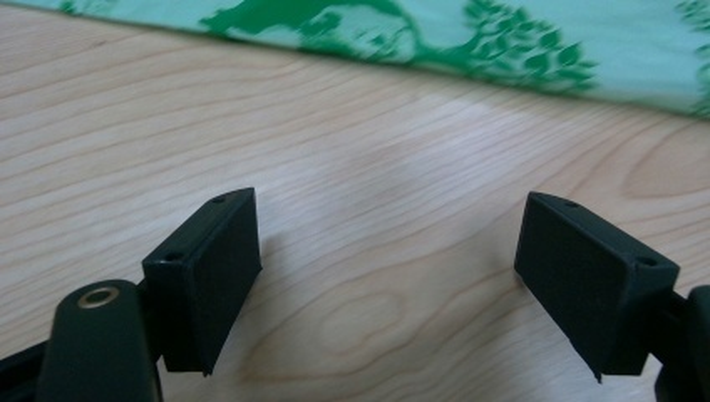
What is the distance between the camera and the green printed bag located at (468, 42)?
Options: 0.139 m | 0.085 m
0.139 m
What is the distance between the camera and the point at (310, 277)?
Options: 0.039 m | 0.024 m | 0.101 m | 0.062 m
0.101 m
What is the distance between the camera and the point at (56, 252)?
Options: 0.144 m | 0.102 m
0.102 m
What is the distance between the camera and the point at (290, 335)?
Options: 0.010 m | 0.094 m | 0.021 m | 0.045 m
0.094 m
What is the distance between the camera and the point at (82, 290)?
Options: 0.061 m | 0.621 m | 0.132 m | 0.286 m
0.061 m
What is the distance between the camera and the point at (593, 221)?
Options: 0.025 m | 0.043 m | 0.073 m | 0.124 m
0.073 m
